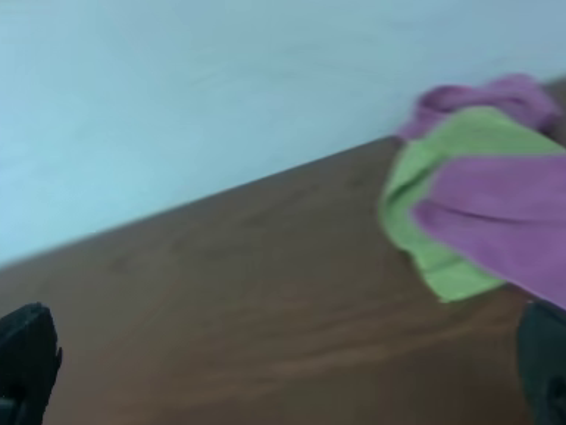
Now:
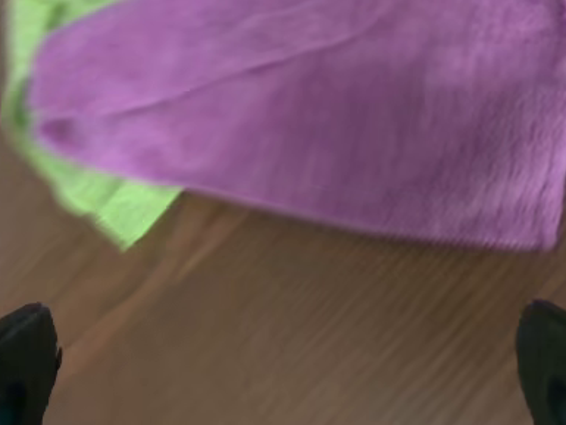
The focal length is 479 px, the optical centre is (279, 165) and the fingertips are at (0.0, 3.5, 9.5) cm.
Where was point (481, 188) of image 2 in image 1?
out of view
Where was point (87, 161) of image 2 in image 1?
[439, 237]
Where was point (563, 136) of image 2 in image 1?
out of view
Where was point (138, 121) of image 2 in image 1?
[489, 226]
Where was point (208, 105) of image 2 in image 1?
[544, 236]
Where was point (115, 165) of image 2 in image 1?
[460, 246]
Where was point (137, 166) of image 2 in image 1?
[476, 253]
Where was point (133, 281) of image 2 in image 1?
[440, 323]
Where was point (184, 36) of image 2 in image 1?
[549, 188]
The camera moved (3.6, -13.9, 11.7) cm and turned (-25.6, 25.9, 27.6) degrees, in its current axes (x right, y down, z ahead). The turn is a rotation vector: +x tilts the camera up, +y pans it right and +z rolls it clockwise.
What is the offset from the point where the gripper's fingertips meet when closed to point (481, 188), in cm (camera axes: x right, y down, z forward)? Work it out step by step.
Match in image 1: out of view, so can't triangulate
Depth by eye ≈ 21.1 cm
Right of the camera = (x - centre x) · depth / focal length = (481 - 279) · 21.1 / 479 = 8.9 cm
Down from the camera = (y - centre y) · depth / focal length = (188 - 165) · 21.1 / 479 = 1.0 cm
From the fingertips = (right, down, depth) - fingertips = (8.9, 1.0, 21.1) - (0.0, 3.5, 9.5) = (8.9, -2.5, 11.6) cm
Between the fingers? no
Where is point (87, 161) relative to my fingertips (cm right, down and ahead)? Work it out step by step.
Match in image 1: (439, 237)
Lens distortion: small
Corrected for the turn = (439, 237) rotated by (25.6, -25.9, -27.6) degrees = (186, -7)
Shift in y = -7 - 161 = -168 px
Pixels from centre = -7 - 165 = -172 px
Depth = (focal length · move down - pixels from centre · move ahead) / shift = (479 · (-13.9) - (-172) · 11.7) / (-168) = (-6658.1 - (-2012.4)) / (-168) = -4645.7 / (-168) = 27.7 cm
Right of the camera = (x - centre x) · depth / focal length = (87 - 279) · 27.7 / 479 = -11.1 cm
Down from the camera = (y - centre y) · depth / focal length = (161 - 165) · 27.7 / 479 = -0.2 cm
From the fingertips = (right, down, depth) - fingertips = (-11.1, -0.2, 27.7) - (0.0, 3.5, 9.5) = (-11.1, -3.7, 18.2) cm
Between the fingers? no
